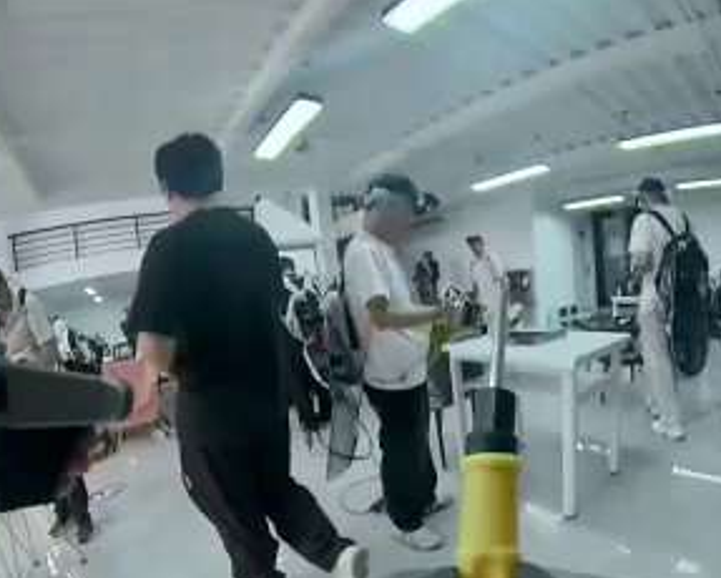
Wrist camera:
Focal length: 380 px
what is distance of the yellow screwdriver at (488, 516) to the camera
8.9 cm.
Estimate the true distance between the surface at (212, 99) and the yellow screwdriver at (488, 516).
370.0 cm.
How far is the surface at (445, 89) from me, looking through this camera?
324.5 cm.
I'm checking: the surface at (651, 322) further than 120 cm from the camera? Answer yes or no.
Yes.
